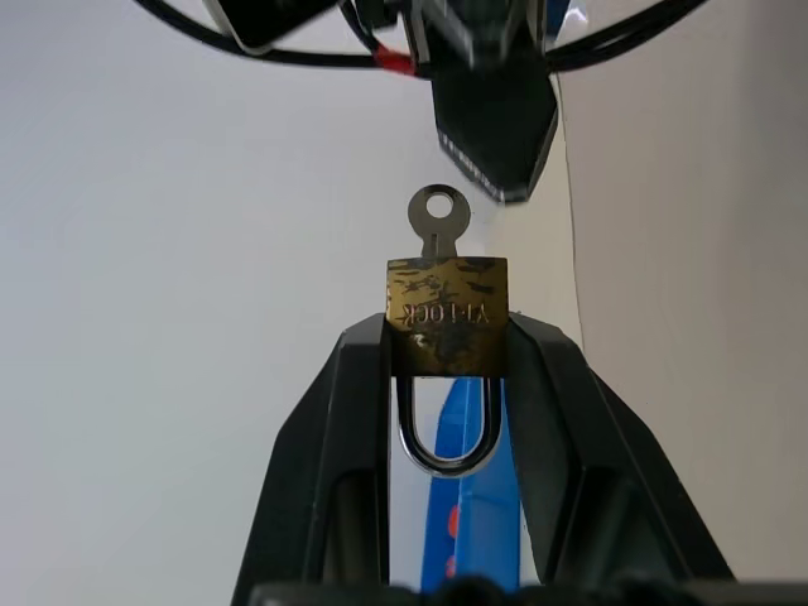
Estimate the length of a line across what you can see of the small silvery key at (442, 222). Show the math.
Physical size ≈ 1.3 cm
Opposite edges: (409, 222), (469, 222)
Apparent size = 469 - 409 = 60 px
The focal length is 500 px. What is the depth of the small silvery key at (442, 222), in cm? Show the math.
Distance = focal length × physical size / apparent size = 500 × 1.3 / 60 = 10.8 cm
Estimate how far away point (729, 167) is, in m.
0.241
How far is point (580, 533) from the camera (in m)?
0.065
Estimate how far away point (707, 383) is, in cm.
23.4
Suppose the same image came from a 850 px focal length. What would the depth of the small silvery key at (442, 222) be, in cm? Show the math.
Distance = focal length × physical size / apparent size = 850 × 1.3 / 60 = 18.4 cm
